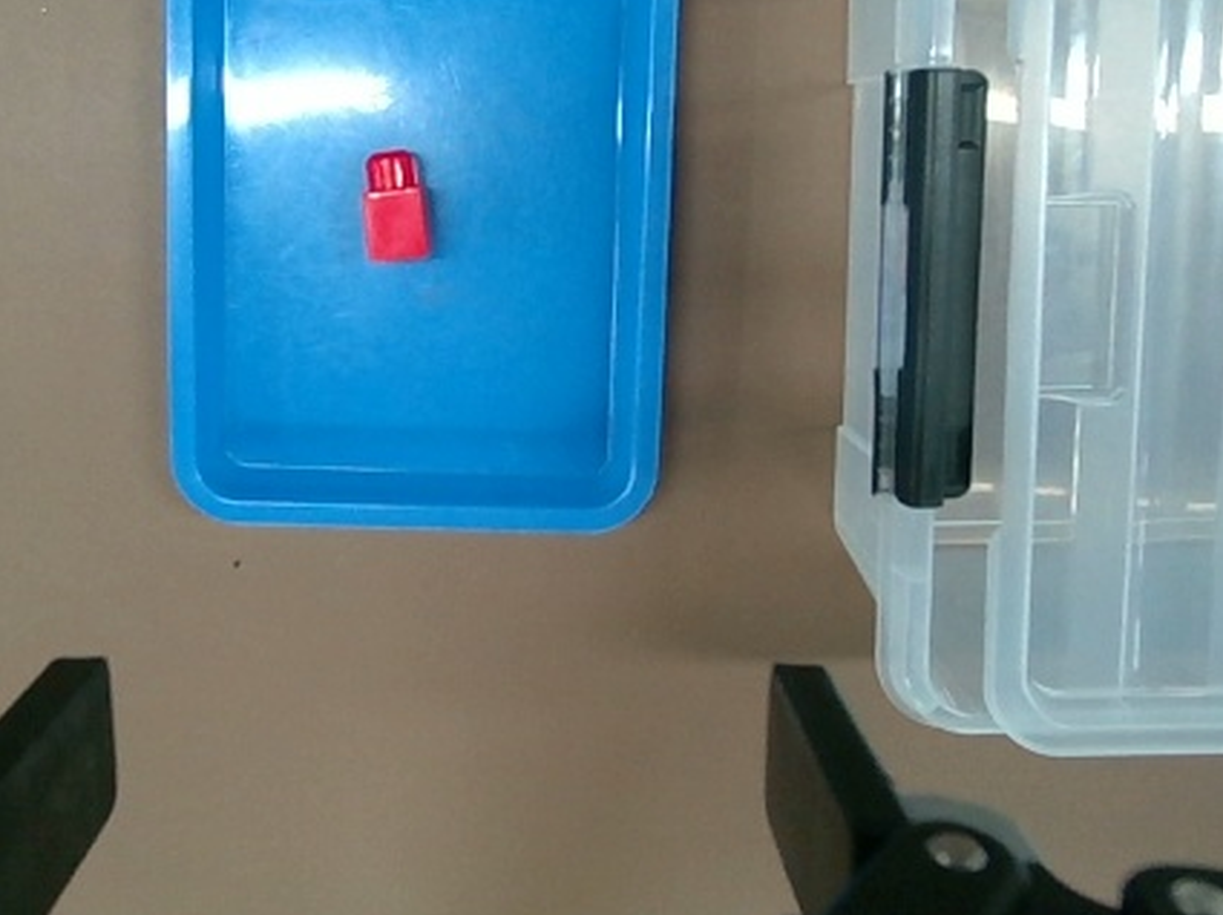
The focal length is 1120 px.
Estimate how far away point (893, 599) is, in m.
0.47
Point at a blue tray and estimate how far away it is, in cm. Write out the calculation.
Location: (473, 384)
Edge pixels: (167, 206), (665, 219)
Size in the image = √((665 - 167)² + (219 - 206)²) = 498 px
Real size ≈ 26.2 cm
Depth = focal length × real size / size in the image = 1120 × 26.2 / 498 = 58.9 cm
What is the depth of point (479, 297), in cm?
61.9
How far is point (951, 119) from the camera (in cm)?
43.5
